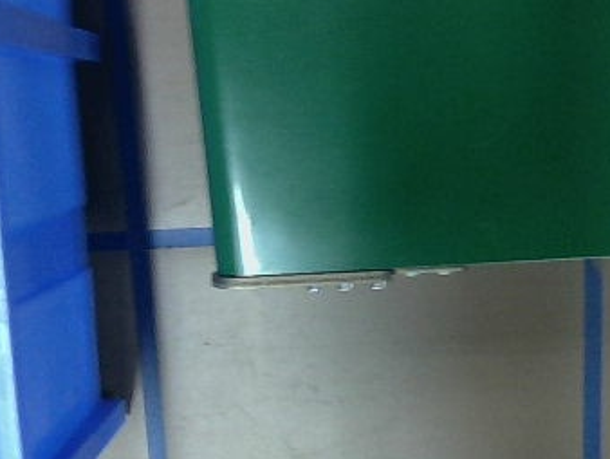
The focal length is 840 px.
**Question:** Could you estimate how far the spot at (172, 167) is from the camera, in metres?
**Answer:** It's roughly 0.441 m from the lens.

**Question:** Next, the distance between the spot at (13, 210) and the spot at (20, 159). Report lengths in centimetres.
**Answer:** About 2.3 cm apart.

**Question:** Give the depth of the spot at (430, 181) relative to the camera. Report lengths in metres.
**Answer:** About 0.365 m.

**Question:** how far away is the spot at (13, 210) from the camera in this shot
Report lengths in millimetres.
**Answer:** Estimated at 346 mm.

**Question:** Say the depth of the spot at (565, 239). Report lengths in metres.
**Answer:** Depth: 0.363 m.

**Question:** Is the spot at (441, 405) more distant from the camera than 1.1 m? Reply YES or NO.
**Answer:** NO

